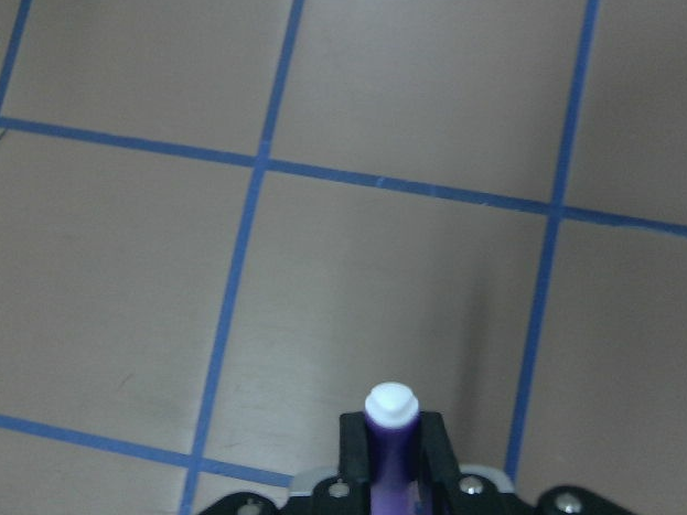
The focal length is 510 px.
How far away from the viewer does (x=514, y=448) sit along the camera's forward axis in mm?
383

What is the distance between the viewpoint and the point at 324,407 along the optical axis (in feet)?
1.301

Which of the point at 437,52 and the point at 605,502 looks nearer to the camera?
the point at 605,502

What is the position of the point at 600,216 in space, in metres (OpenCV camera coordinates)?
(0.202, -0.032, 0.399)

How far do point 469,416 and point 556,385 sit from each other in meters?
0.070

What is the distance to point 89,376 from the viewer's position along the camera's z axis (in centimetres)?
41.1

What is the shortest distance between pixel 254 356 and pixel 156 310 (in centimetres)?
8.8

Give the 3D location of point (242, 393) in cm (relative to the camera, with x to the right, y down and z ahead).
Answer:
(-8.0, 10.7, 40.2)

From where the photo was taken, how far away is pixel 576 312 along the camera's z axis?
1.286ft

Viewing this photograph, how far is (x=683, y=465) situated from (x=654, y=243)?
0.168 metres

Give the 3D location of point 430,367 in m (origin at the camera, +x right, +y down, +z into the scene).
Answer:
(0.068, 0.085, 0.395)

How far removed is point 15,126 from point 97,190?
0.096 meters

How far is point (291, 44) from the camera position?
0.433m

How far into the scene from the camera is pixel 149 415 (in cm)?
40.4

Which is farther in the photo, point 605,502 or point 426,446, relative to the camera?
point 426,446

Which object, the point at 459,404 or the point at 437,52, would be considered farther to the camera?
the point at 437,52

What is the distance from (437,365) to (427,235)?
0.102 m

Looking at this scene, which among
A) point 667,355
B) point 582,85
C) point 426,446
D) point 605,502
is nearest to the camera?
point 605,502

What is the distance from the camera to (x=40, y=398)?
0.412m

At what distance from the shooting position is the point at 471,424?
38.8 centimetres

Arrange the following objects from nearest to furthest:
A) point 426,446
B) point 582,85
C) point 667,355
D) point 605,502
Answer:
1. point 605,502
2. point 426,446
3. point 667,355
4. point 582,85

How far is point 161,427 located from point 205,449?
39mm

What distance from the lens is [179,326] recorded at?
41.1 cm
